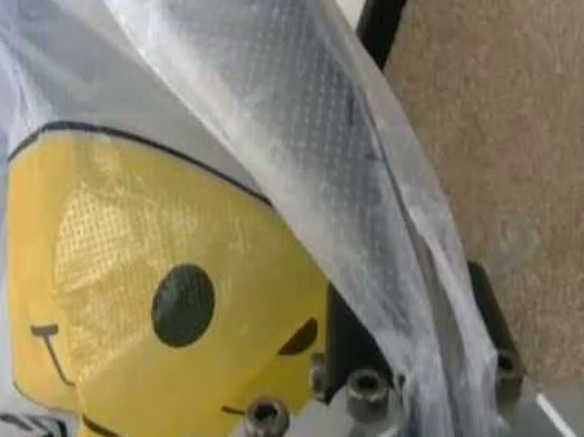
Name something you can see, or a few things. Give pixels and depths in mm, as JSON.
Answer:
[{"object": "bag", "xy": [145, 323], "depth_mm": 125}]

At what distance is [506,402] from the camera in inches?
3.51

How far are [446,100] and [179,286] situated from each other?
1.376ft

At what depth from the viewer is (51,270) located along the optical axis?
0.126m

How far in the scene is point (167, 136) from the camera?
125 mm

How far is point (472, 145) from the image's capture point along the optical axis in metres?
0.466

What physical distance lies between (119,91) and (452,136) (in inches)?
16.07

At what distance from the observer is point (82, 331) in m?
0.125

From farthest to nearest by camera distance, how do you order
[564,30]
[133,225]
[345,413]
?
[564,30] > [133,225] > [345,413]

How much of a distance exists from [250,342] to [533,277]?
1.176ft

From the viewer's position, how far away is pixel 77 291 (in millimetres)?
125

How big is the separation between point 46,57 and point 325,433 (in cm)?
10.1

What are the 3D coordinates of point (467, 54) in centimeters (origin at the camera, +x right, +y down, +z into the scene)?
(17.1, -11.9, 47.6)

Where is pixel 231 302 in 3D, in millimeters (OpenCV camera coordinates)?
(-15, 16, 128)

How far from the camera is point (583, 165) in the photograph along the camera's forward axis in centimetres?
39.2

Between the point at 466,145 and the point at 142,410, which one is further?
the point at 466,145

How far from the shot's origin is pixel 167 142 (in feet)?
0.410

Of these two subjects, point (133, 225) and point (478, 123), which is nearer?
point (133, 225)
